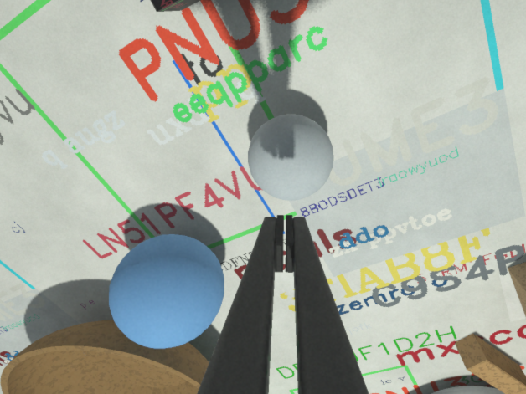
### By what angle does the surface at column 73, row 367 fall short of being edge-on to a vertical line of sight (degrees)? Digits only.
50

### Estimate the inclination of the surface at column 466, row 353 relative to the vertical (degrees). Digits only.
0

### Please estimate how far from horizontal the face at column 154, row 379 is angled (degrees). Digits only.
0

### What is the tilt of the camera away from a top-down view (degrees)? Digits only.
32

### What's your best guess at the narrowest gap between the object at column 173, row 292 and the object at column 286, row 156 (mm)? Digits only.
58

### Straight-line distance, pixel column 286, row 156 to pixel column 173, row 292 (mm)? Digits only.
94

